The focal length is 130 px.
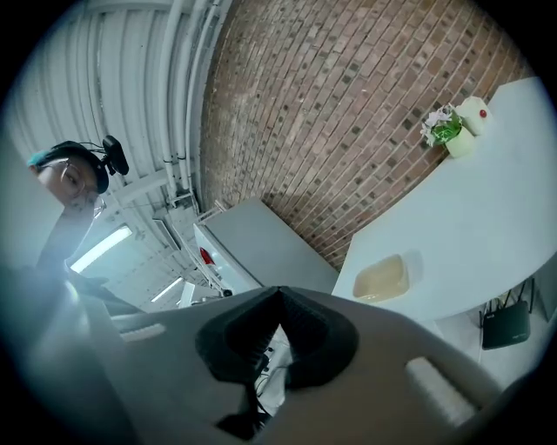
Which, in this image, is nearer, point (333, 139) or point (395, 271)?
point (395, 271)

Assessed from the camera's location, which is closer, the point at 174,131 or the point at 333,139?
the point at 333,139

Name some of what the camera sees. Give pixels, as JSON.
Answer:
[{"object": "black box", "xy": [505, 323]}]

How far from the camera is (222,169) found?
125.0 centimetres

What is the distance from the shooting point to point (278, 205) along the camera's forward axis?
1.05 meters

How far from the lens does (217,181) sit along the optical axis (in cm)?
142.3

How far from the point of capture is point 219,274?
965 millimetres

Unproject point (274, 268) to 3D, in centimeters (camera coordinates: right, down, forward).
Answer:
(-2.3, 27.5, 76.0)

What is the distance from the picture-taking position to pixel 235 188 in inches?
50.30

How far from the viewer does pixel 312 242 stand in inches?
40.79

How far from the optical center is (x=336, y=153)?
607mm

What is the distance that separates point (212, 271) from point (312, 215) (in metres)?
0.99

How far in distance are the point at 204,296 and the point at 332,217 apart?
2.620 ft

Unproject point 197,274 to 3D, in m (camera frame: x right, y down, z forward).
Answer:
(-2.677, 1.718, 3.765)

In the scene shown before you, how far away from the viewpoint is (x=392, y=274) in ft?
0.87

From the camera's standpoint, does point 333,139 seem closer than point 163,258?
Yes

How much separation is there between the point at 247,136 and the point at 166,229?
2003 mm

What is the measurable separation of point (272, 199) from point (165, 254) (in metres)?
3.00
